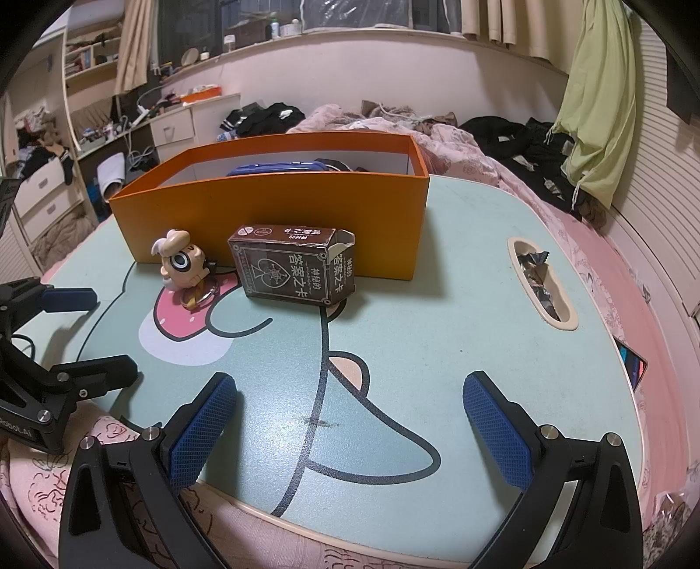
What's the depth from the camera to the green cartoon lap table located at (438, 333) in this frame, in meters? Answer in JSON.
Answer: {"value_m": 0.153}
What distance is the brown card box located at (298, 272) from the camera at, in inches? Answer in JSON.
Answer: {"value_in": 6.1}
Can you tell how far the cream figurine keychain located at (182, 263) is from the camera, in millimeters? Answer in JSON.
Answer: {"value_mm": 165}
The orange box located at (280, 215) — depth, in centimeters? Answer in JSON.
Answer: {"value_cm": 16.1}
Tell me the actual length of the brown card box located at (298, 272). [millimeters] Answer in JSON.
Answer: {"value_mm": 77}
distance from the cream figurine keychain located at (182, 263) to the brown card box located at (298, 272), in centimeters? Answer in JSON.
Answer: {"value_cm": 9.0}
